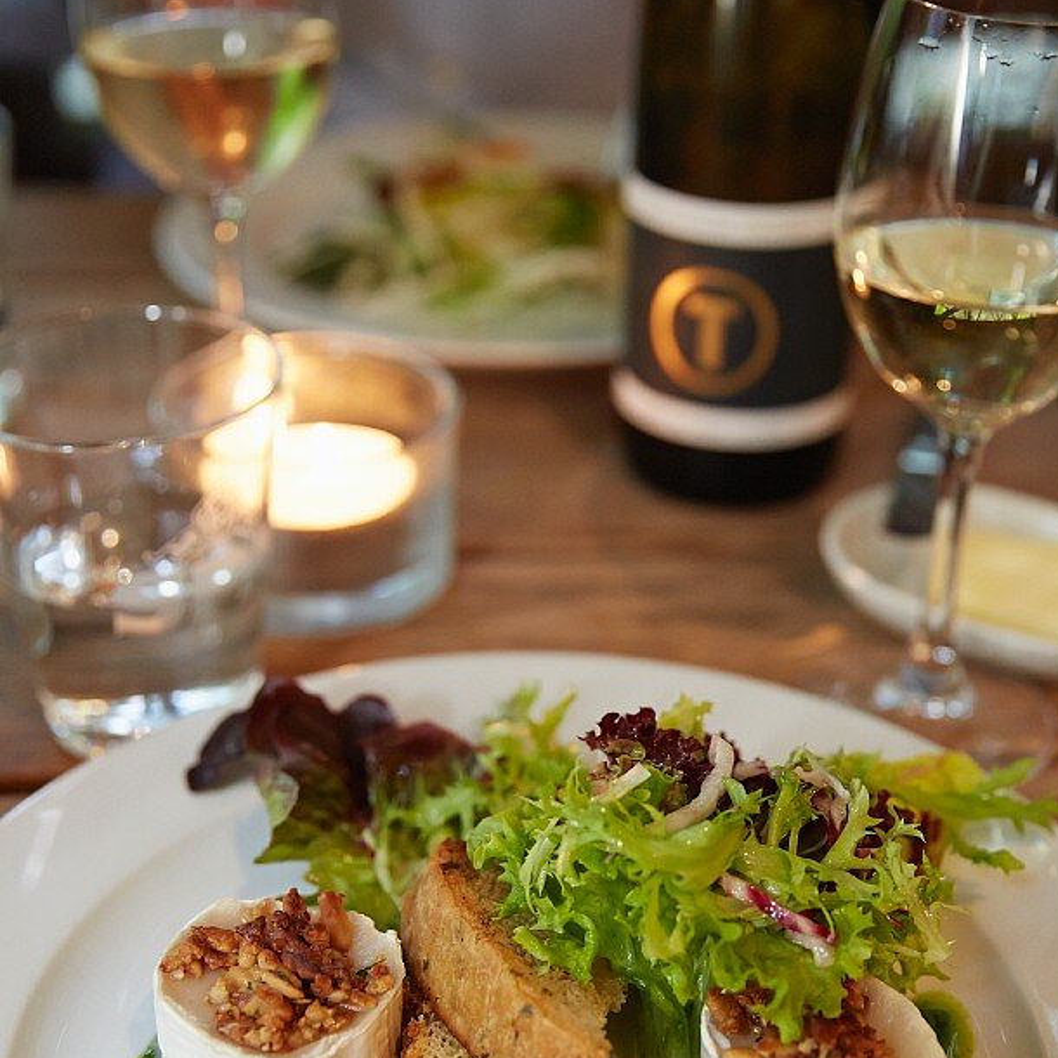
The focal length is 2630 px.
Please compute the straight-line distance between the white dinner plate seen at (396, 309) and the small white dish seen at (1022, 653). Answer in cm.
28.0

Report the longest visible dimension of the glass candle holder seen at (359, 483). Answer in cm.
8.2

How far from the camera would you say the mixed salad garnish seen at (640, 847) is in cm?
56.2

